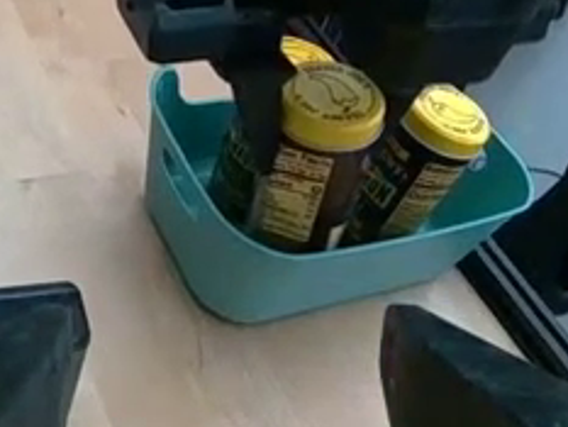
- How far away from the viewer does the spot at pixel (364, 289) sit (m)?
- 0.449 m
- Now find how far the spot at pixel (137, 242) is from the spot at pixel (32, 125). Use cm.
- 10.9 cm
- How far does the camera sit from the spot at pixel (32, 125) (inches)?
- 18.9 in
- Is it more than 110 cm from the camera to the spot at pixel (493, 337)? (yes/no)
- no
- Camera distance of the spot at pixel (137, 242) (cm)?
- 44.7 cm
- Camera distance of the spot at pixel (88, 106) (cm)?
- 51.0 cm
